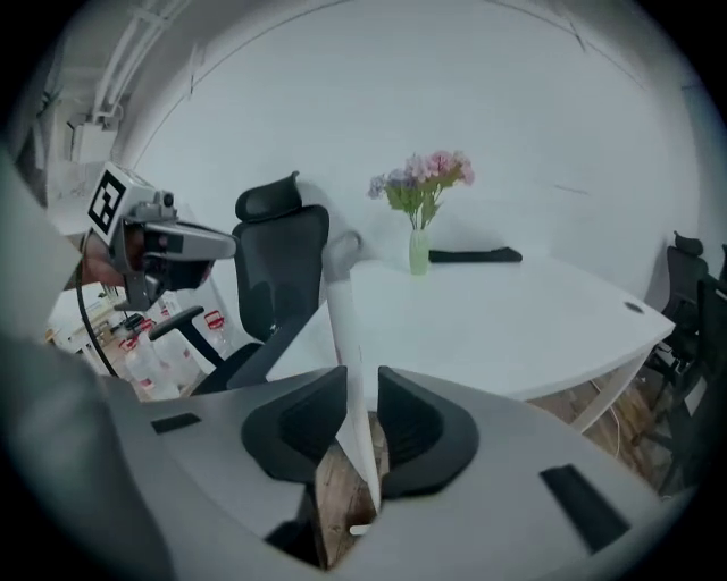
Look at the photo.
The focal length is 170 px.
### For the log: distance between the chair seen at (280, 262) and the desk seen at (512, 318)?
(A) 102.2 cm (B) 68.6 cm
(B)

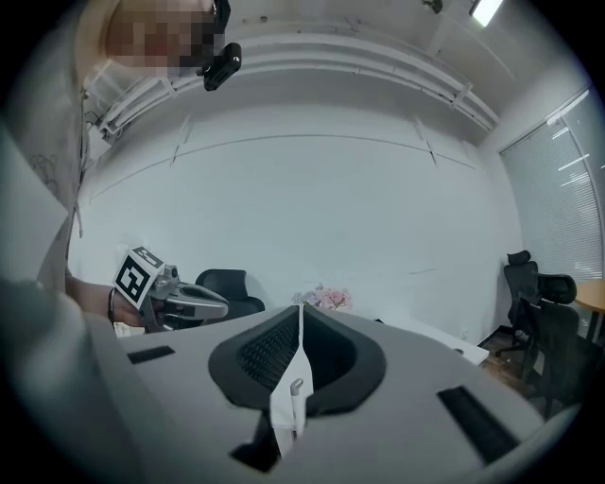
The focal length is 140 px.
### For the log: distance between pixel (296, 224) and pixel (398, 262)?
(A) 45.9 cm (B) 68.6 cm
(B)

